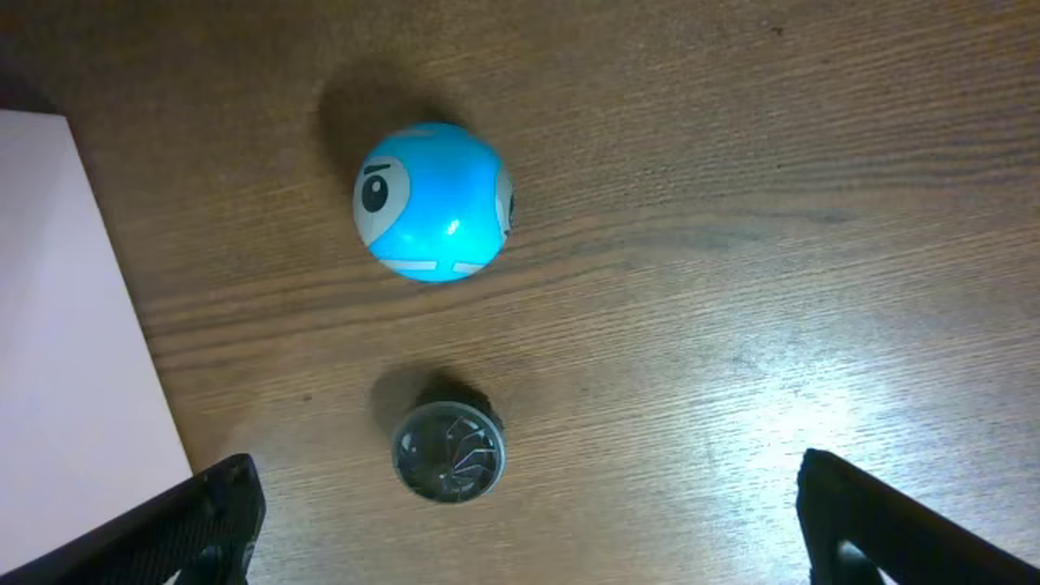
farther from lens, the blue ball at (434, 202) or the dark round disc at (447, 452):
dark round disc
the dark round disc at (447, 452) aperture needed (inches):
2.0
the table at (528, 520) distance to camera (inches):
10.8
